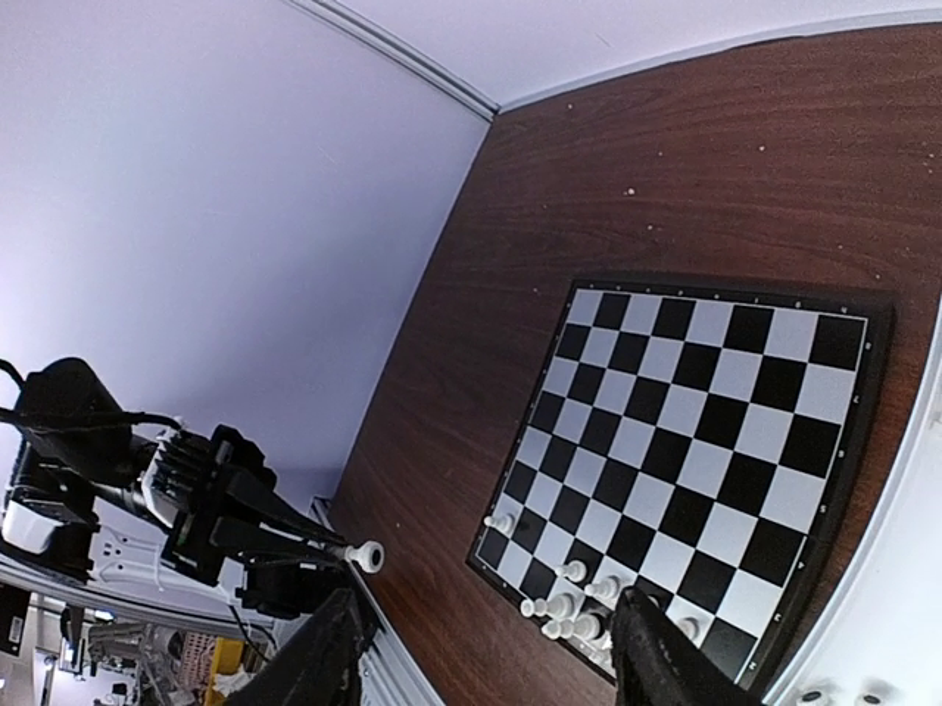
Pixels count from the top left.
Is the white pawn at (574, 572) left or right of the robot hand?
right
Estimate the left/right move needed to align the gripper with the board at (685, 459). I need it in inches. Leave out the unit. Count right as positive.
5.2
Tell me whether the jaws would still fall short of the board at (685, 459) once pushed 4 in along their axis. Return a boolean.
True
How much farther forward along the gripper's pointing direction is the white pawn at (574, 572) than the fingertips, in inches? Leave out the unit.
6.8
